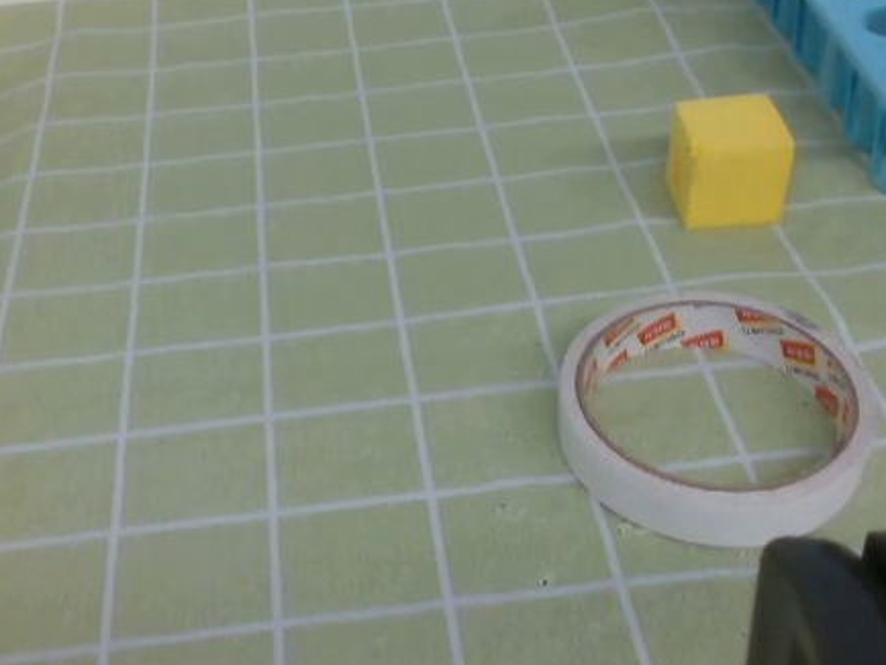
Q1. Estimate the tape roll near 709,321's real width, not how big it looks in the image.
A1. 4 inches or so.

